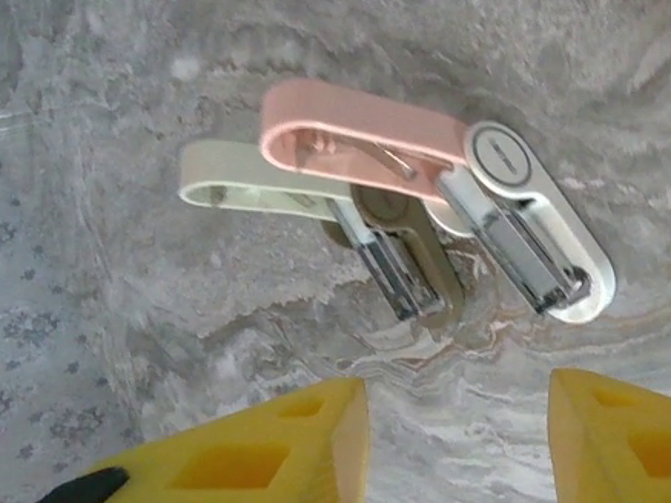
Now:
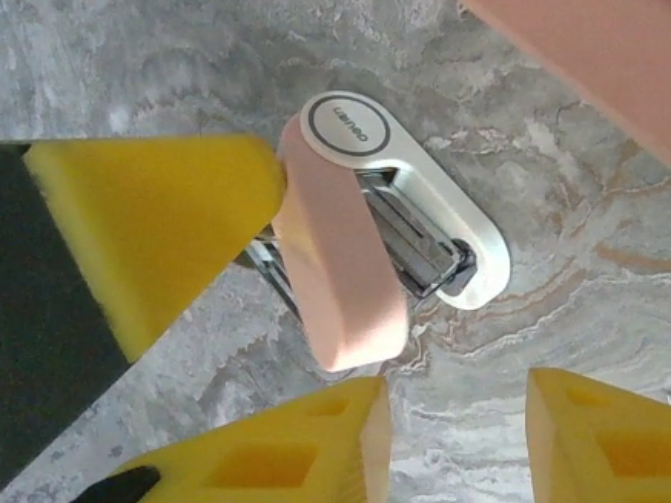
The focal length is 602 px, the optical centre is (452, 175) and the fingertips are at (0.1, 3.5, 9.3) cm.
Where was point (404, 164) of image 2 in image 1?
[542, 198]
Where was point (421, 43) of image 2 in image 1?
[580, 102]
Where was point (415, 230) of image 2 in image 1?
[542, 252]
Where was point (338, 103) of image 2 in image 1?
[493, 135]
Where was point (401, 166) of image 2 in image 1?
[539, 198]
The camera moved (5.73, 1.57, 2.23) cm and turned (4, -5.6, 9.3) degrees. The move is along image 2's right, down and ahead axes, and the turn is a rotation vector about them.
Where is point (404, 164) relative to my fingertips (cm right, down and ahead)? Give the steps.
Match in image 1: (542, 198)
Lens distortion: small
Corrected for the turn = (542, 198) rotated by (-4, 5.6, -9.3) degrees = (610, 221)
Parallax in x = 610 − 404 = 206 px
Pixels from centre = 610 − 452 = 158 px
Depth = (focal length × move right − pixels from centre × move ahead) ÷ parallax = (602 × 5.73 − 158 × 2.23) ÷ 206 = (3449.46 − 352.34) ÷ 206 = 3097.12 ÷ 206 = 15.0 cm
Right of the camera = (x − centre x) × depth ÷ focal length = (404 − 452) × 15.0 ÷ 602 = -1.2 cm
Down from the camera = (y − centre y) × depth ÷ focal length = (164 − 175) × 15.0 ÷ 602 = -0.3 cm
Offset = (right, down, depth) − fingertips = (-1.2, -0.3, 15.0) − (0.1, 3.5, 9.3) = (-1.3, -3.8, 5.7) cm
Between the fingers? no
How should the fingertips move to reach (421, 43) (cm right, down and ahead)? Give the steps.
Match in image 1: (580, 102)
Lens distortion: small
Corrected for the turn = (580, 102) rotated by (-4, 5.6, -9.3) degrees = (631, 118)
Parallax in x = 631 − 421 = 210 px
Pixels from centre = 631 − 452 = 179 px
Depth = (focal length × move right − pixels from centre × move ahead) ÷ parallax = (602 × 5.73 − 179 × 2.23) ÷ 210 = (3449.46 − 399.17) ÷ 210 = 3050.29 ÷ 210 = 14.5 cm
Right of the camera = (x − centre x) × depth ÷ focal length = (421 − 452) × 14.5 ÷ 602 = -0.7 cm
Down from the camera = (y − centre y) × depth ÷ focal length = (43 − 175) × 14.5 ÷ 602 = -3.2 cm
Offset = (right, down, depth) − fingertips = (-0.7, -3.2, 14.5) − (0.1, 3.5, 9.3) = (-0.8, -6.7, 5.2) cm
Between the fingers? no
